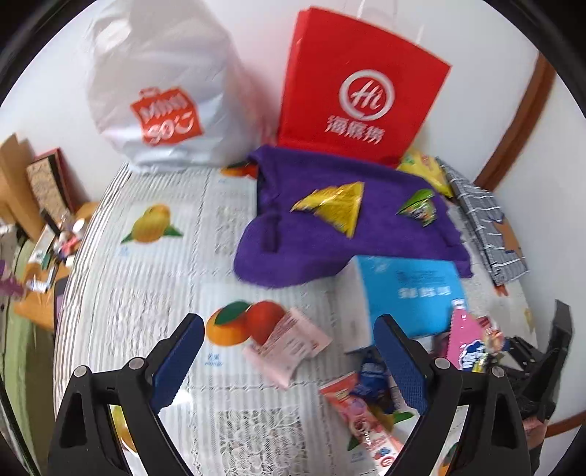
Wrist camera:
The spot at (319, 181) closer than 0.47 m to the lens?
yes

distance from the fruit-print tablecloth at (154, 278) to the pink snack packet at (289, 344) (m)?
0.161 m

The spot at (270, 289) and the pink snack packet at (289, 344): which one is nearer to the camera?
the pink snack packet at (289, 344)

Work out how far the spot at (399, 376) is from the spot at (217, 391). Measure in m.
0.164 m

Depth estimate for the fruit-print tablecloth at (154, 278), please. Measure in m.
0.216 m

What's the camera depth reading for the spot at (122, 363) (m)?
0.159 m

In the actual world, the spot at (274, 269) is how far from the spot at (270, 289) (m)?
0.030 m

What distance is there between the spot at (319, 181) and the spot at (122, 363) (m)?
0.365 m

